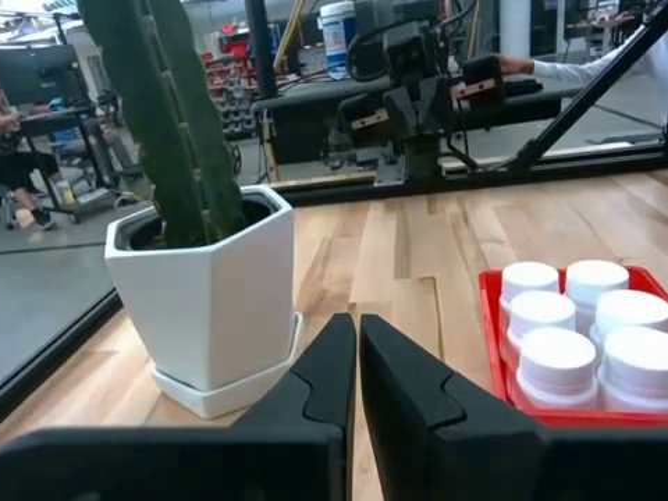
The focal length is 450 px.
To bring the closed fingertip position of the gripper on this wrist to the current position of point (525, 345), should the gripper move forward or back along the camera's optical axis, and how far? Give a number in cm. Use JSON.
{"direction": "forward", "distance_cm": 15.3}

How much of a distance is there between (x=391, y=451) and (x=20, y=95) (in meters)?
4.298

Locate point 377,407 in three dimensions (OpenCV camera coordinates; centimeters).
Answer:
(0.8, 2.9, 8.4)

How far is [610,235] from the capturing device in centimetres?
52.0

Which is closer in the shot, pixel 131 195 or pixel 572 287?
pixel 572 287

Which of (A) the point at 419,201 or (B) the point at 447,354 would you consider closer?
(B) the point at 447,354

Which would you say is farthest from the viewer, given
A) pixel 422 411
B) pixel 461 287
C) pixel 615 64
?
pixel 615 64

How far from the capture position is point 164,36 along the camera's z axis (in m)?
0.275

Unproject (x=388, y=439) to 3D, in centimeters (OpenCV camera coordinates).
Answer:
(0.9, 3.3, 7.8)

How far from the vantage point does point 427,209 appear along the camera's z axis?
690mm

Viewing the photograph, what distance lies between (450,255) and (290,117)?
71.3 centimetres

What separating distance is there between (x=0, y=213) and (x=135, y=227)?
170.52 inches

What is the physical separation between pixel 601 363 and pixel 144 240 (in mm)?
329

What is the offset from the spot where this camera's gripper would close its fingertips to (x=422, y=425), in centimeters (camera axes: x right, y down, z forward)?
(0.6, 0.3, -4.9)

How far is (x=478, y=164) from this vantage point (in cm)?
73.9

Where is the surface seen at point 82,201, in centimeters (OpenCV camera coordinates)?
(-210.2, -41.3, 366.9)

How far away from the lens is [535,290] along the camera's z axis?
1.039 ft

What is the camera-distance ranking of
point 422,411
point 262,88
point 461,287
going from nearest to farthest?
point 422,411 → point 461,287 → point 262,88

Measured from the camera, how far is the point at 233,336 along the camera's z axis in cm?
31.8

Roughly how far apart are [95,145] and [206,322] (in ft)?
12.814

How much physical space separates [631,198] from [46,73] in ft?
13.294

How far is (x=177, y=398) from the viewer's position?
36.1 centimetres

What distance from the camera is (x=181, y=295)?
0.981 feet

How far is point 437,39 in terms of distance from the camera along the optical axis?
53.6 cm

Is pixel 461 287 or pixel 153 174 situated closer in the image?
pixel 153 174

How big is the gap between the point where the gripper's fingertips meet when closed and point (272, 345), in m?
0.245

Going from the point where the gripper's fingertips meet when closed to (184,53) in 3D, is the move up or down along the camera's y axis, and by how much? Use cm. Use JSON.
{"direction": "up", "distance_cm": 14.9}
